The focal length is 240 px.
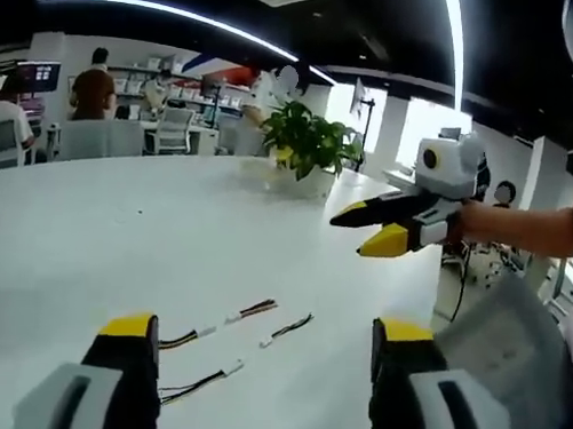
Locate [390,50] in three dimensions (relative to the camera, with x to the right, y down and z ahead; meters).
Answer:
(1.956, -2.933, 3.355)

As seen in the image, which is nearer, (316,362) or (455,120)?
(316,362)

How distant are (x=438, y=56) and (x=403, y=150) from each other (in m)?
2.329

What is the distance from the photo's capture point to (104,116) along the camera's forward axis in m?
1.917

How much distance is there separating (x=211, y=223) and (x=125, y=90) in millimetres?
5767

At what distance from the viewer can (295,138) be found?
2.582 ft

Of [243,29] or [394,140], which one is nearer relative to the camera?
[243,29]

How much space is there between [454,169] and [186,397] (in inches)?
14.18

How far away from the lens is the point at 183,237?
0.442 meters

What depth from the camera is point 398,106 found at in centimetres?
474.6

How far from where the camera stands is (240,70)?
533.3 centimetres

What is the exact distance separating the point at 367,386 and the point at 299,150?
0.701 m

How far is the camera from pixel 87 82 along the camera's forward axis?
5.042 ft

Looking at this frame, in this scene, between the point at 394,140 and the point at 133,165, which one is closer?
the point at 133,165

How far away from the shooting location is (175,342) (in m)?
0.225

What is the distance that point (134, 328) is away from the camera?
0.253ft

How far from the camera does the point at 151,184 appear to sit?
0.655 meters

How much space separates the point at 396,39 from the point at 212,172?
394.0cm

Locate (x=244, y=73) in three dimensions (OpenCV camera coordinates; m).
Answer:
(-1.053, -3.642, 5.441)

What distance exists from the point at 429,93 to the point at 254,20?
396.6 cm

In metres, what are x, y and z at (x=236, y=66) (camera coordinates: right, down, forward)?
(-1.241, -3.778, 5.271)

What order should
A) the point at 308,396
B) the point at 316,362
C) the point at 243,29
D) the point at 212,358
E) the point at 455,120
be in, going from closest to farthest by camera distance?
the point at 308,396 → the point at 212,358 → the point at 316,362 → the point at 243,29 → the point at 455,120

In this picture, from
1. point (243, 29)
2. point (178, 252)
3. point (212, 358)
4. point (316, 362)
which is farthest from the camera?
point (243, 29)
